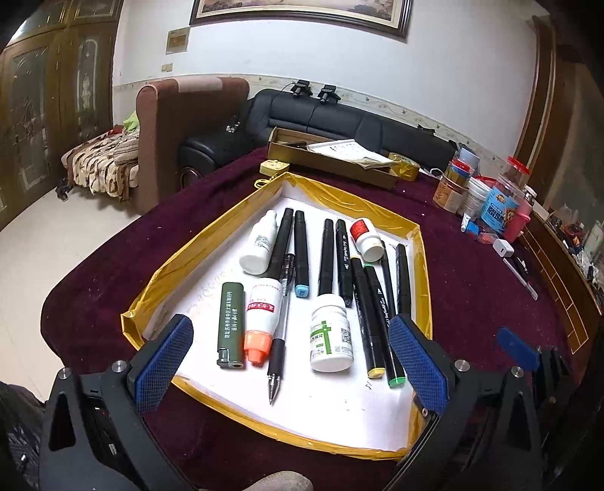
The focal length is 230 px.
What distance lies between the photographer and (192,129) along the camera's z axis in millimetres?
1247

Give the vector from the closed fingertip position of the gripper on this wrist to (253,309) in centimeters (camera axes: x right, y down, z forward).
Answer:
(-2.8, 1.3, 4.6)

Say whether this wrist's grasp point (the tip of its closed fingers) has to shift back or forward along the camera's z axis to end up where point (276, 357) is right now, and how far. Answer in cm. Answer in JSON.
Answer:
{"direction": "forward", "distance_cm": 3.3}

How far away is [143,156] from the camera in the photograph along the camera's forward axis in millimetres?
1103

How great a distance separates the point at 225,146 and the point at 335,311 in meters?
1.350

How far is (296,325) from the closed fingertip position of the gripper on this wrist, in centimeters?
7.7

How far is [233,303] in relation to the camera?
0.191 m

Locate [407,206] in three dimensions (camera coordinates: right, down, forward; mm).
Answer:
(261, -94, 467)

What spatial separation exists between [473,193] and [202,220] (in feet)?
2.080

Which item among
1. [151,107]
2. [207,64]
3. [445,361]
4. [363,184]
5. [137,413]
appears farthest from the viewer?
[207,64]

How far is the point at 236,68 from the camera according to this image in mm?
1523

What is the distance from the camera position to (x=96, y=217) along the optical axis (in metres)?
1.308

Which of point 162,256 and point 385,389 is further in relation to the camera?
point 162,256

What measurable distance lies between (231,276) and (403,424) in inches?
8.41

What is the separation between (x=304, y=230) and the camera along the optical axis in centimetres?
29.0

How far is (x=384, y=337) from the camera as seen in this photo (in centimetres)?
19.0

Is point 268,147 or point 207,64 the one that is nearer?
point 268,147

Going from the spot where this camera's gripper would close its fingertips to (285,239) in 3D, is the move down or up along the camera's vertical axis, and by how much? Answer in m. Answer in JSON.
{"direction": "up", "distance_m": 0.045}

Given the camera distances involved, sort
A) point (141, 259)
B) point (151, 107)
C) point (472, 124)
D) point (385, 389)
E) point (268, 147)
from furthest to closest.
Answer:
1. point (472, 124)
2. point (151, 107)
3. point (268, 147)
4. point (141, 259)
5. point (385, 389)

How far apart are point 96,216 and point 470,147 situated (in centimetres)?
299.3

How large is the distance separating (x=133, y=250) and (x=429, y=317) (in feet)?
1.037

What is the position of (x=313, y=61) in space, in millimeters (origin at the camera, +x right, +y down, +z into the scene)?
(177, -1434, 1359)

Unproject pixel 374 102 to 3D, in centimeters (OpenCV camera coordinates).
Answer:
(63.4, -109.5, 142.5)

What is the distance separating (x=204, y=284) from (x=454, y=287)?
0.342 meters

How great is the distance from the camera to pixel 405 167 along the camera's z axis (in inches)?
23.51

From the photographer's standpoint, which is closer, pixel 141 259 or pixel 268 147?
pixel 141 259

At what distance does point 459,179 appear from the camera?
0.447m
